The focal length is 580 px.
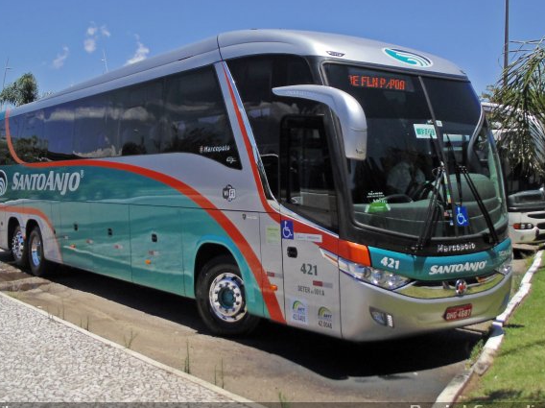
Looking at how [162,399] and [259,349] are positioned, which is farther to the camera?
[259,349]

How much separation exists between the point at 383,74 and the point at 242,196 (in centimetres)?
212

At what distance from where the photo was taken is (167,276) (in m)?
8.26

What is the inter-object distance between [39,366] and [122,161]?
4.08 m

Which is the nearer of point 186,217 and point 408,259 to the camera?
point 408,259

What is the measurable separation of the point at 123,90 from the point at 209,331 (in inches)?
163

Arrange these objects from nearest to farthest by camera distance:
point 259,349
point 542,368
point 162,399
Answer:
point 162,399 → point 542,368 → point 259,349

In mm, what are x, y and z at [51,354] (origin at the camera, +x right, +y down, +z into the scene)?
(-2378, 1619, 6202)

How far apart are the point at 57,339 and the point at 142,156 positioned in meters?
3.06

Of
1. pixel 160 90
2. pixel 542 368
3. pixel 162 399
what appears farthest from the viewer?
pixel 160 90

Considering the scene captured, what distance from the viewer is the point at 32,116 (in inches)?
496

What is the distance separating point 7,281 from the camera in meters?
11.7

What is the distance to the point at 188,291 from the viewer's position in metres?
7.86

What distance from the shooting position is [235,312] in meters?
7.26

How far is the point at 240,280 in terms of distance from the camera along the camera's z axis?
715 centimetres

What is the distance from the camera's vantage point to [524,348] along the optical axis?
655 cm

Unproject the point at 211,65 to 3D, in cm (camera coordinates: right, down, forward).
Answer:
(-78, -177, 737)

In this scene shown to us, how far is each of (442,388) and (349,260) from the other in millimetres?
1546

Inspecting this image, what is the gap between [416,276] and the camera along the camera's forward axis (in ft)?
19.0

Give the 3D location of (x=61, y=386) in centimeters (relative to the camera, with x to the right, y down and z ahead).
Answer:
(-192, 166, 527)

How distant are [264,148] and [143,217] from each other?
2980 mm

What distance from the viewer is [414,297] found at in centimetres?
578

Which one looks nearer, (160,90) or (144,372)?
(144,372)
